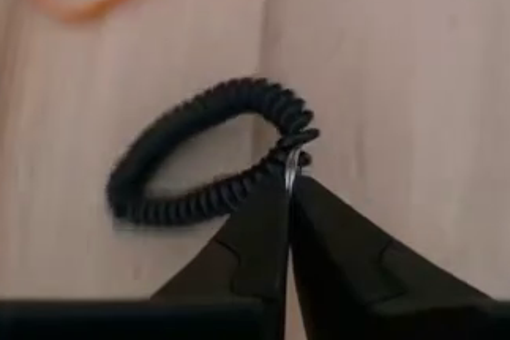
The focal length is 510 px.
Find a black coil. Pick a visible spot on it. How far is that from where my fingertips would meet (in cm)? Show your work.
Where the fingertips would meet: at (290, 203), depth ≈ 11.0 cm
Black coil: at (243, 95), depth ≈ 14.1 cm
Forward = object depth - fingertip depth = 14.1 - 11.0 = 3.1 cm
Right of the fingertips ≈ -1.0 cm
Down from the fingertips ≈ -2.4 cm
Straight-line distance = sqrt(forward^2 + right^2 + down^2) = sqrt(3.1^2 + (-1.0)^2 + (-2.4)^2) = 4.0 cm
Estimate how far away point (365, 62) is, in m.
0.150
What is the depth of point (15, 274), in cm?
14.0
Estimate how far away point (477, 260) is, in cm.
14.0
